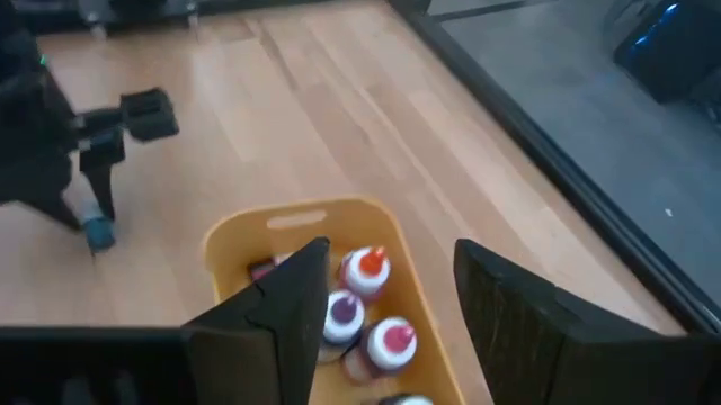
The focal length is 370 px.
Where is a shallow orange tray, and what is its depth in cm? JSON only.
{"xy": [264, 232], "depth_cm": 27.9}
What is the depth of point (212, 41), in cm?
47.0
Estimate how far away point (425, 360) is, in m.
0.248
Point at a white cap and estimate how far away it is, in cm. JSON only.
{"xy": [389, 359], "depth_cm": 21.5}
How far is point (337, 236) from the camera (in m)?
0.317
